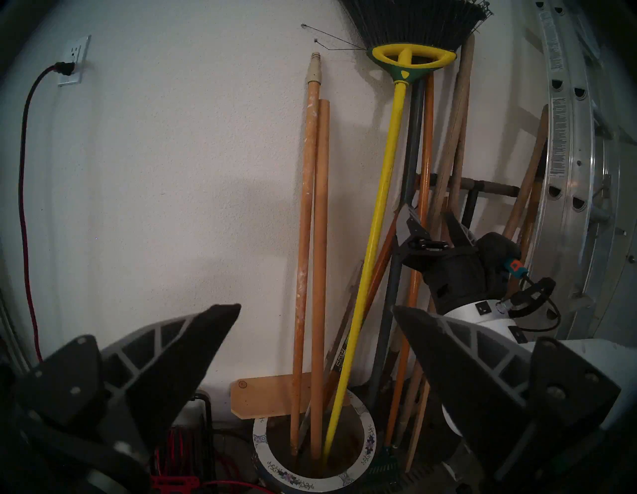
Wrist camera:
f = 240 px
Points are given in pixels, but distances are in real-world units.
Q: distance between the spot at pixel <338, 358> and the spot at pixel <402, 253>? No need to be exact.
50 centimeters
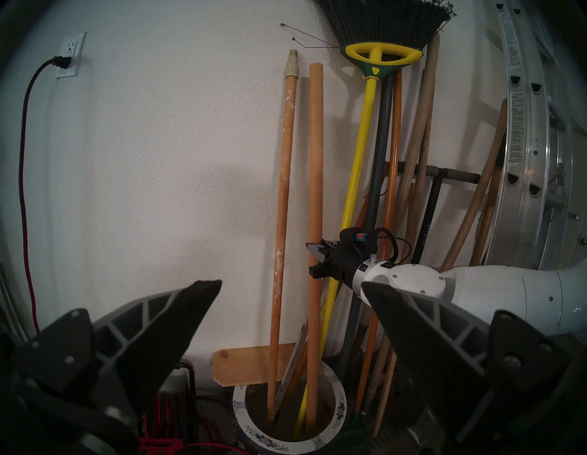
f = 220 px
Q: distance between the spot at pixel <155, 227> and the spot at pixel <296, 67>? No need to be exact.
52 centimeters
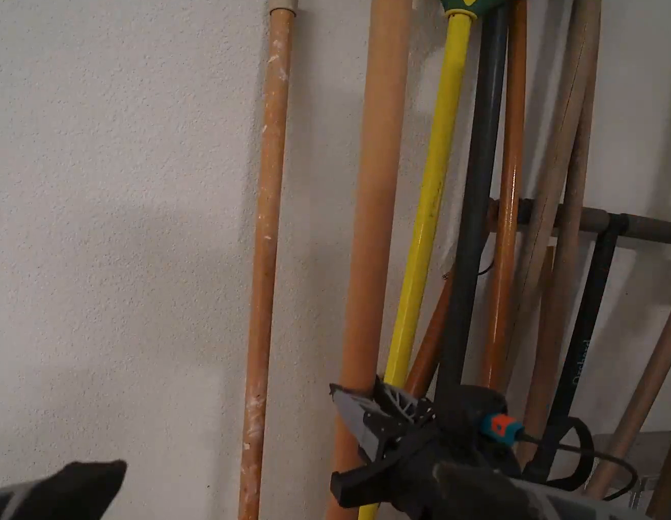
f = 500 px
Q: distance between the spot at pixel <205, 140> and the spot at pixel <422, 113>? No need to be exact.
27 centimeters
